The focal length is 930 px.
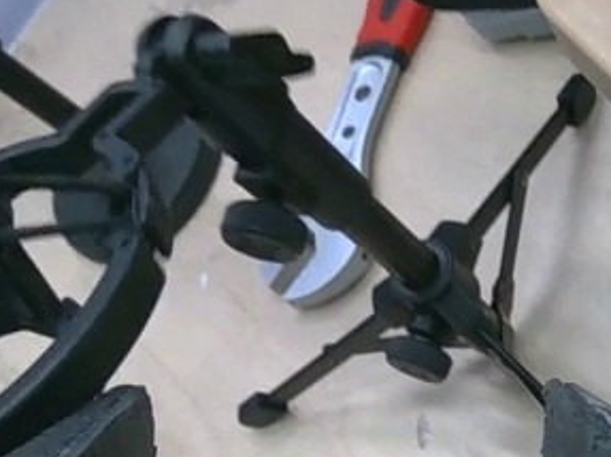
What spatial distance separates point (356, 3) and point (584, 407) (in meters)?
0.38

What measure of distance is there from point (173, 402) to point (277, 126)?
0.777ft

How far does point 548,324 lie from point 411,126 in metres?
0.12

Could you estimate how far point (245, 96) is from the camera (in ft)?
0.69

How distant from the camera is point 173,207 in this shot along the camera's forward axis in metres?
0.47

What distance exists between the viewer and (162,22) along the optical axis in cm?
20.5

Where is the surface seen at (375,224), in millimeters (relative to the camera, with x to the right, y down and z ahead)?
(20, -1, 259)

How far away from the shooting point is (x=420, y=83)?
430 mm

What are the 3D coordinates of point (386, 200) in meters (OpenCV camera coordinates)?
(0.036, -0.012, 0.410)

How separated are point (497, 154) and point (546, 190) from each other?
0.03m

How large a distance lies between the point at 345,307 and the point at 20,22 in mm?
442

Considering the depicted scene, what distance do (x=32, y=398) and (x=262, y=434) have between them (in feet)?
0.77

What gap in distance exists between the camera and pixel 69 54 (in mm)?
610

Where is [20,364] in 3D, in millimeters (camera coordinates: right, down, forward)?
(-152, 74, 499)

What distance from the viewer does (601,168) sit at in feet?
1.18

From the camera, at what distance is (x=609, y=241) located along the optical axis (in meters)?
0.34

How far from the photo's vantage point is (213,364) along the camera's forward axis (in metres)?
0.42

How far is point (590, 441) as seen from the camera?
118 mm
